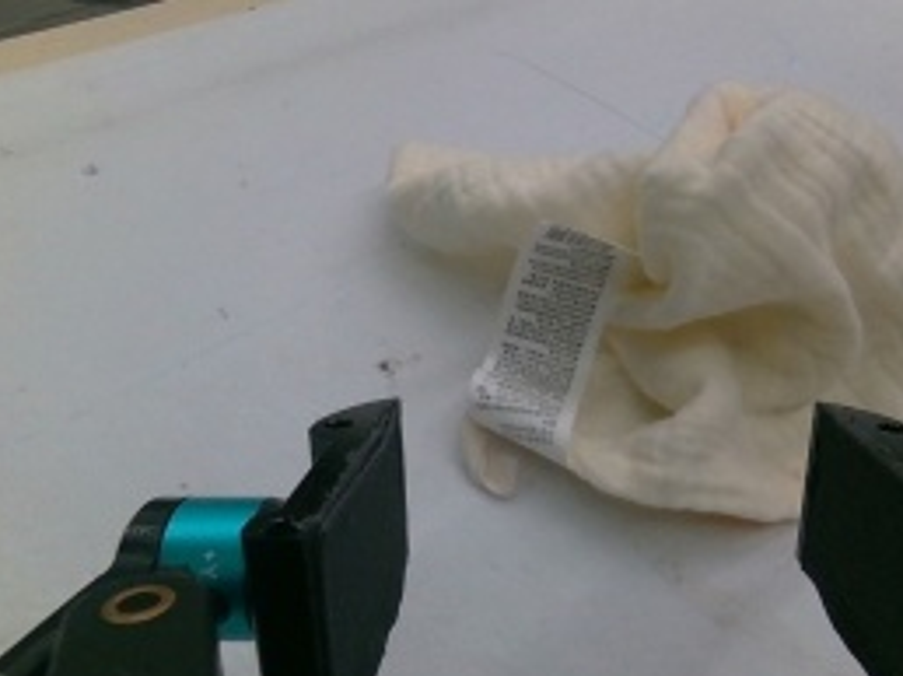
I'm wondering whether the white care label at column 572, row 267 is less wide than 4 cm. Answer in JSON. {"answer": true}
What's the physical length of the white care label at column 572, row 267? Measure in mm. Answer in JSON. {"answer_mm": 56}
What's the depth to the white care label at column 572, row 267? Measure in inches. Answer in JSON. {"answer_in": 7.8}
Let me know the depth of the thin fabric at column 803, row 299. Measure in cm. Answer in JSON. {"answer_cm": 19.1}
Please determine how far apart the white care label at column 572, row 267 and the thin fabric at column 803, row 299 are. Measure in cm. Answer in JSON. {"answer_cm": 5.9}
